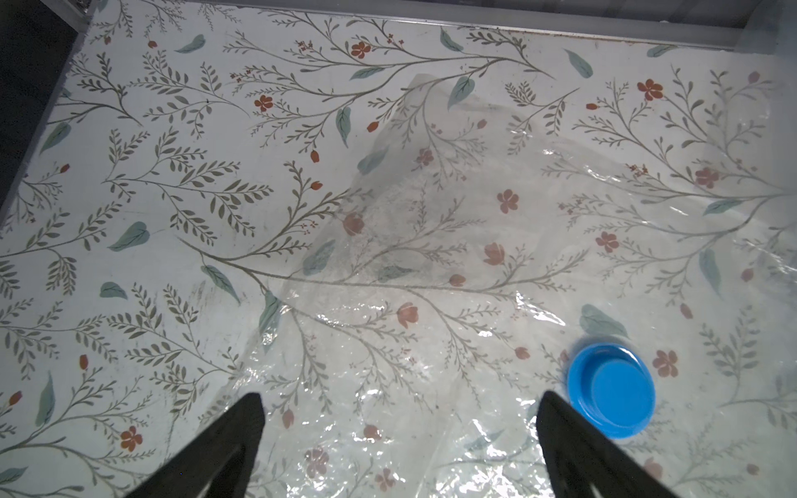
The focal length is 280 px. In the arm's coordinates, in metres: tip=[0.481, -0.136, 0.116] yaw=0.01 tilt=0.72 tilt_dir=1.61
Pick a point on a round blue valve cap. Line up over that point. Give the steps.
Round blue valve cap: at (610, 381)
Going straight down, the gripper lands at: (403, 365)
Gap right in the picture ≈ 0.125 m
Gap up in the picture ≈ -0.006 m
Picture right, in the arm's axes = (cos(yaw), sin(yaw)) = (cos(0.01), sin(0.01)) = (1.000, 0.010)
Picture up, in the arm's axes = (-sin(yaw), cos(yaw)) = (-0.010, 1.000)
Move = gap right · picture right + gap up · picture up = 0.125 · (1.000, 0.010) + (-0.006) · (-0.010, 1.000) = (0.125, -0.005) m
Goal = tip + move = (0.481, -0.136) + (0.125, -0.005) = (0.606, -0.141) m
Length of the move = √(0.125² + (-0.005)²) = 0.125 m
Already lined up (within 0.02 m)? 0.125 ≥ 0.02, so no
